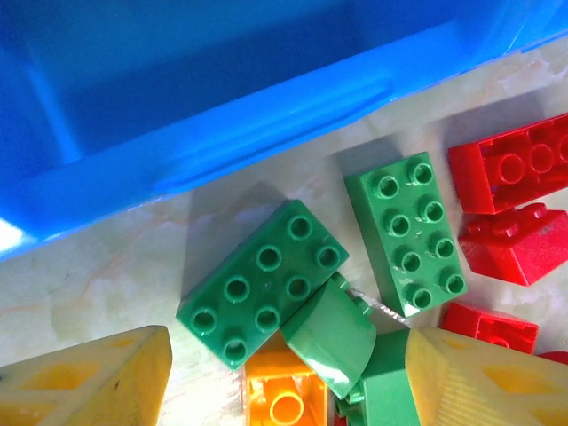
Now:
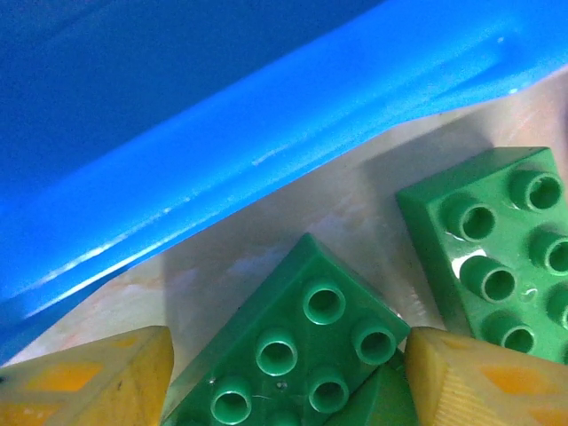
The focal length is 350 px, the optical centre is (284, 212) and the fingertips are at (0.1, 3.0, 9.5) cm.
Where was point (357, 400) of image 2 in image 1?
[315, 295]
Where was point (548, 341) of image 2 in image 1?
[429, 266]
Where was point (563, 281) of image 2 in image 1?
[437, 230]
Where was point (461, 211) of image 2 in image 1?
[379, 180]
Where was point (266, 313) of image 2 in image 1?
[262, 236]
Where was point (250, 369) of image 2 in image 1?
[249, 269]
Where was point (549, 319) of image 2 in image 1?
[429, 251]
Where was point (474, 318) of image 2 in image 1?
[387, 248]
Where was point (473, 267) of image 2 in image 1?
[386, 215]
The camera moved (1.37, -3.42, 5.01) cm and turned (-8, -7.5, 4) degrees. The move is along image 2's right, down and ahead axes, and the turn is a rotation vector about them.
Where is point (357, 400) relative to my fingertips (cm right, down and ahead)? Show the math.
In image 1: (315, 295)
Lens distortion: small
Corrected for the turn = (315, 295) rotated by (8, 7.5, -4) degrees = (365, 242)
Shift in y = 242 - 400 = -158 px
Pixels from centre = 242 - 212 = 30 px
Depth = (focal length * move down - pixels from centre * move ahead) / shift = (350 * (-3.42) - 30 * 5.01) / (-158) = (-1197 - 150.3) / (-158) = -1347.3 / (-158) = 8.5 cm
Right of the camera = (x - centre x) * depth / focal length = (357 - 284) * 8.5 / 350 = 1.8 cm
Down from the camera = (y - centre y) * depth / focal length = (400 - 212) * 8.5 / 350 = 4.6 cm
Offset = (right, down, depth) - fingertips = (1.8, 4.6, 8.5) - (0.1, 3.0, 9.5) = (1.7, 1.6, -1.0) cm
Would the fingertips close on that exact spot? yes
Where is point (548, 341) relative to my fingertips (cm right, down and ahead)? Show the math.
In image 1: (429, 266)
Lens distortion: small
Corrected for the turn = (429, 266) rotated by (8, 7.5, -4) degrees = (486, 206)
Shift in y = 206 - 341 = -135 px
Pixels from centre = 206 - 212 = -6 px
Depth = (focal length * move down - pixels from centre * move ahead) / shift = (350 * (-3.42) - (-6) * 5.01) / (-135) = (-1197 - (-30.06)) / (-135) = -1166.94 / (-135) = 8.6 cm
Right of the camera ~ 6.6 cm
Down from the camera ~ 3.2 cm
Offset = (right, down, depth) - fingertips = (6.6, 3.2, 8.6) - (0.1, 3.0, 9.5) = (6.5, 0.2, -0.9) cm
Would the fingertips close on that exact spot? no
